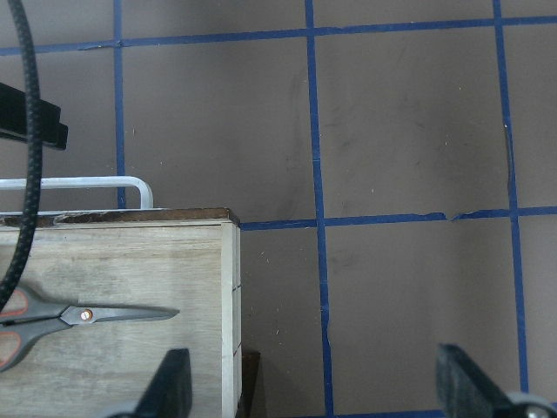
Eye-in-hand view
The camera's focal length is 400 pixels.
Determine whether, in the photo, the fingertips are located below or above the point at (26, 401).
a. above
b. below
a
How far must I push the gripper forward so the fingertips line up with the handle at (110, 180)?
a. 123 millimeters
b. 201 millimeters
b
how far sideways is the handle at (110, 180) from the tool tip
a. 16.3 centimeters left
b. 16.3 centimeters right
a
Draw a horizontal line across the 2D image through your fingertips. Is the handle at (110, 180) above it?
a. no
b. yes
b
